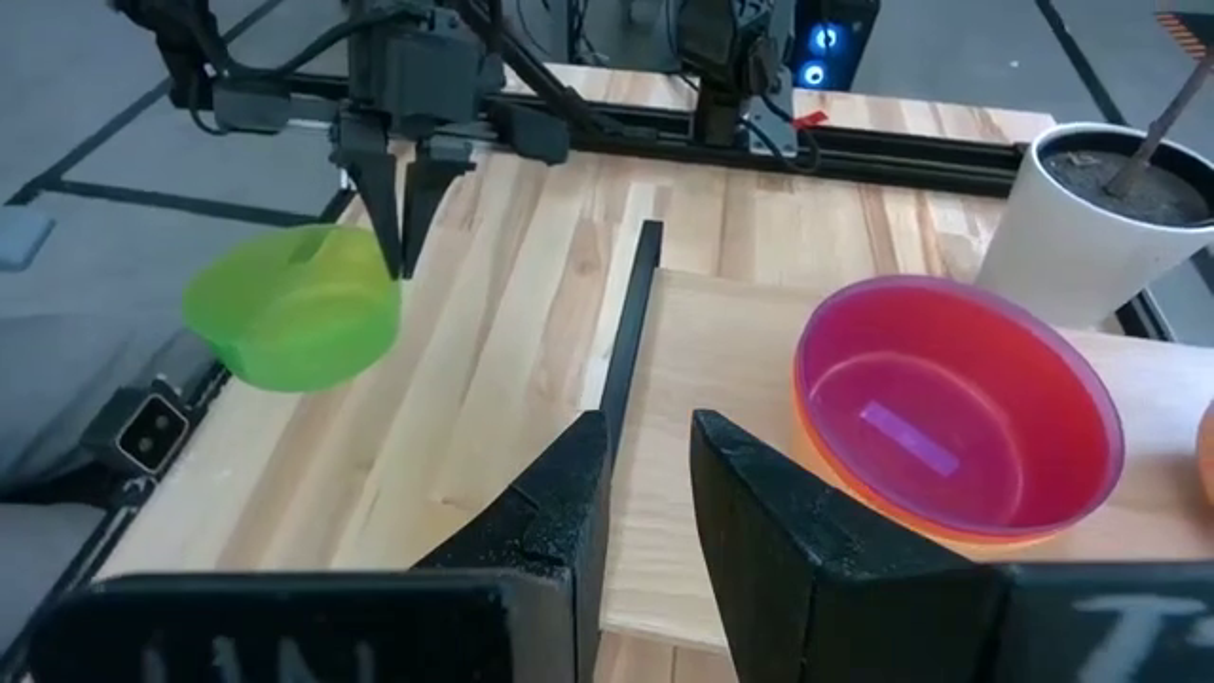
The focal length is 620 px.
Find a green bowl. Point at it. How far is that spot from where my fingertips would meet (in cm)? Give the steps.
Where the fingertips would meet: at (663, 448), depth ≈ 10.9 cm
Green bowl: at (293, 304), depth ≈ 35.3 cm
Ahead = object depth − fingertip depth = 35.3 − 10.9 = 24.4 cm
Right of the fingertips ≈ -18.9 cm
Down from the fingertips ≈ -4.1 cm
Straight-line distance = √(ahead² + right² + down²) = √(24.4² + (-18.9)² + (-4.1)²) = 31.1 cm
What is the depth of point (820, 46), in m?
1.99
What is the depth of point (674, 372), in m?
0.31
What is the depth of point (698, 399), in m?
0.30
